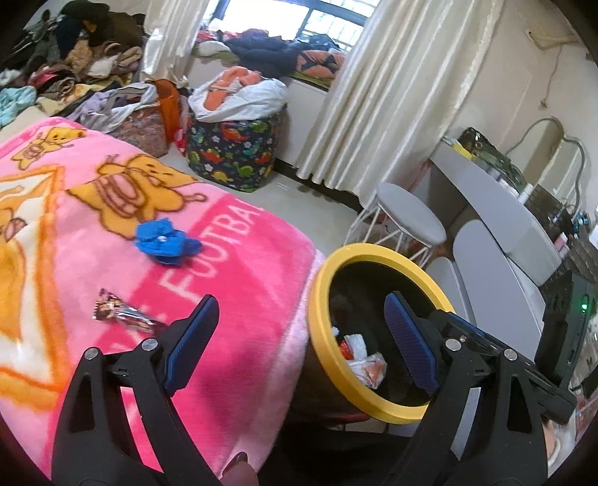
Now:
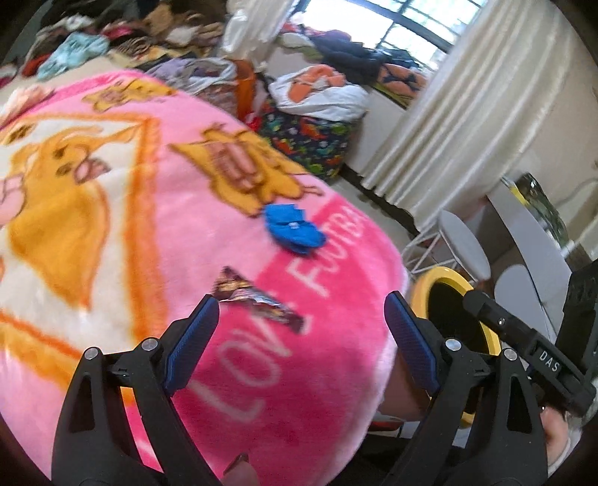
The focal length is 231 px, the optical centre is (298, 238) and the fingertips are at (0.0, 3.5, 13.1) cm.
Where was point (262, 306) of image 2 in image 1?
[129, 320]
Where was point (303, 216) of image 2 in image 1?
[172, 227]
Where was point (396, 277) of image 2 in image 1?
[295, 266]
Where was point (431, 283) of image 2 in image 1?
[341, 263]
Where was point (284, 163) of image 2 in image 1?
[171, 178]
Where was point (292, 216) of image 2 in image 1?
[161, 230]
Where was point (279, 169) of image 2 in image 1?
[162, 186]
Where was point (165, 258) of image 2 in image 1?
[62, 290]
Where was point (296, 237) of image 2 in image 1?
[159, 250]
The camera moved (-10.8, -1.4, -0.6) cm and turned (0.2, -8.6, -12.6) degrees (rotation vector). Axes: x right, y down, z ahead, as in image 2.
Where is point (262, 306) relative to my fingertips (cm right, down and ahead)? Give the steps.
Match in image 1: (129, 320)
Lens distortion: too large to triangulate
Depth by eye ≈ 18.8 cm
Right of the camera ≈ -3.1 cm
Down from the camera ≈ 5.8 cm
From the fingertips = (right, down, depth) - fingertips = (-3.1, 5.8, 18.8) - (0.0, 3.5, 13.1) = (-3.1, 2.3, 5.7) cm
Would closing now pinch that exact spot? no
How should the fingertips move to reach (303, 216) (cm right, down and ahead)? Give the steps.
Match in image 1: (172, 227)
Lens distortion: too large to triangulate
Depth by eye ≈ 25.8 cm
Right of the camera = (x - centre x) * depth / focal length = (303 - 298) * 25.8 / 231 = 0.6 cm
Down from the camera = (y - centre y) * depth / focal length = (216 - 238) * 25.8 / 231 = -2.5 cm
From the fingertips = (right, down, depth) - fingertips = (0.6, -2.5, 25.8) - (0.0, 3.5, 13.1) = (0.6, -6.0, 12.7) cm
Would closing now pinch that exact spot? no
